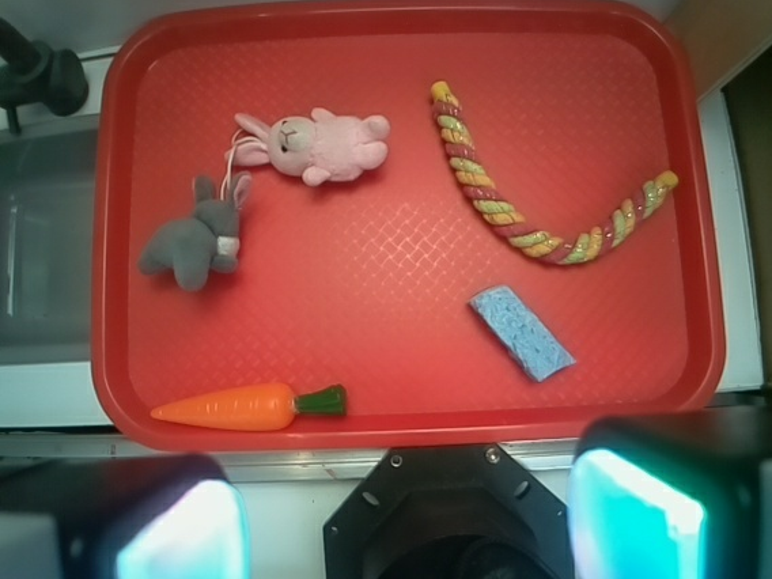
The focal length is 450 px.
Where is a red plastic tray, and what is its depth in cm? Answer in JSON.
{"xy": [408, 33], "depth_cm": 32.2}
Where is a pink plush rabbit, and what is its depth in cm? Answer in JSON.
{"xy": [316, 142], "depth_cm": 28.0}
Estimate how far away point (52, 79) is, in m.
0.290
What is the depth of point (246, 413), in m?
0.269
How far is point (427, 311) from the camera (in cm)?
30.5
